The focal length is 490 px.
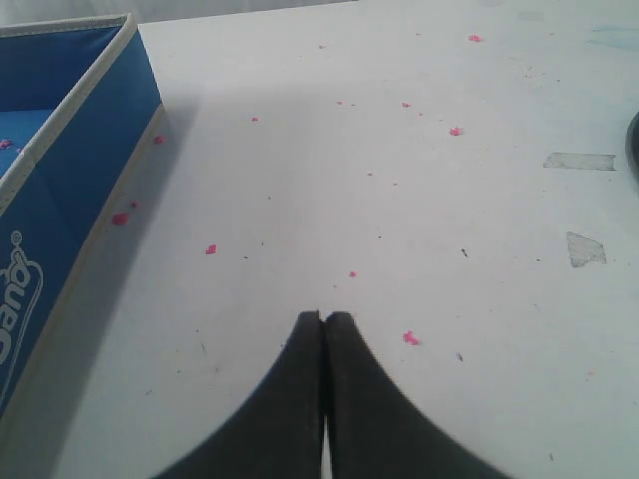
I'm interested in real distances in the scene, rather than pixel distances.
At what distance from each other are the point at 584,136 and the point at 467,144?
9.4cm

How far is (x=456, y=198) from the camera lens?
1.177 ft

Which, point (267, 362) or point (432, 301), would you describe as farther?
point (432, 301)

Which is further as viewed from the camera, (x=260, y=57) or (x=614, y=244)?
(x=260, y=57)

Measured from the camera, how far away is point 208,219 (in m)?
0.361

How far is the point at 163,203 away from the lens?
378 millimetres

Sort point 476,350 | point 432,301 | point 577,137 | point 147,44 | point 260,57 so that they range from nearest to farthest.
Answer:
point 476,350 → point 432,301 → point 577,137 → point 260,57 → point 147,44

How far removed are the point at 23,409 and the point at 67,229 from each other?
0.110 metres

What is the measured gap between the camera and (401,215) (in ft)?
1.147

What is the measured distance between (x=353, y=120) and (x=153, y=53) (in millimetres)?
285

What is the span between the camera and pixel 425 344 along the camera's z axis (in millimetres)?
272

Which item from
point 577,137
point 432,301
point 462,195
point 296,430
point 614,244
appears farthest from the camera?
point 577,137

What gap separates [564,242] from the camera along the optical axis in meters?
0.320

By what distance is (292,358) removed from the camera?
0.303 ft

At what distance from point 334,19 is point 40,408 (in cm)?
52.9

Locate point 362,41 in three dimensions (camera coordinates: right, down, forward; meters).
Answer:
(0.051, -0.202, 0.568)

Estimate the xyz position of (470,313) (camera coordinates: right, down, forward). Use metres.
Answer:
(0.088, 0.056, 0.285)

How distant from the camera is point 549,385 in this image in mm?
250

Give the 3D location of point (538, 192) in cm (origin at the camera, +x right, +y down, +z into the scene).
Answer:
(15.9, -1.8, 35.7)

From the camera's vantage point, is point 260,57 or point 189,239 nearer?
point 189,239

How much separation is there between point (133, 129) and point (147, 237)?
0.115m

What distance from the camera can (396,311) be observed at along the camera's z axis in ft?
0.949

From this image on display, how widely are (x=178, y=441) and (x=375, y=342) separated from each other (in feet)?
0.370
